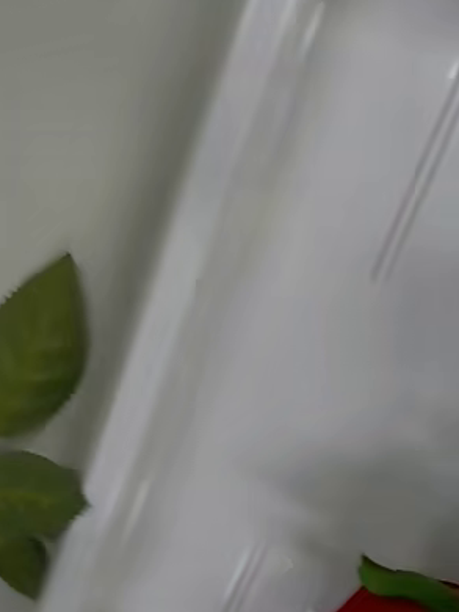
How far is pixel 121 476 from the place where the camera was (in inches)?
7.79

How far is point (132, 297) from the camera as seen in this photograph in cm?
23.0

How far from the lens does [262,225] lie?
22.3 centimetres

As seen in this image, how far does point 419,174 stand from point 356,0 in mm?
59

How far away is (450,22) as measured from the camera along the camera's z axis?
8.40 inches

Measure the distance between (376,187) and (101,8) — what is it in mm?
112

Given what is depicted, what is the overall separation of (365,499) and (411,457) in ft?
0.08

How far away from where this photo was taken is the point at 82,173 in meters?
0.23

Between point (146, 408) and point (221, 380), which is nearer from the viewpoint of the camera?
point (146, 408)

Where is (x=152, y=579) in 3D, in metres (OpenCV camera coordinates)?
(-0.031, 0.112, 0.240)

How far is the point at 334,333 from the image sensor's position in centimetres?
22.5

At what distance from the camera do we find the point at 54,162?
0.23m

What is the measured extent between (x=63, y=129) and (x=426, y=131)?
0.407 feet

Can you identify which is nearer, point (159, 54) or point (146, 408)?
point (146, 408)

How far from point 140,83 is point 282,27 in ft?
0.19

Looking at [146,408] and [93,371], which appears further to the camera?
[93,371]

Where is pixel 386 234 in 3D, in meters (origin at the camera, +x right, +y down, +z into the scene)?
(0.053, -0.023, 0.221)

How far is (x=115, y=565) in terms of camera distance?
0.772 ft

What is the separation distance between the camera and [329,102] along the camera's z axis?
0.22m

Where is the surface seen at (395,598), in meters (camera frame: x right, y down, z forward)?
(0.061, 0.107, 0.220)

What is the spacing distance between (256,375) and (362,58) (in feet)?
0.36
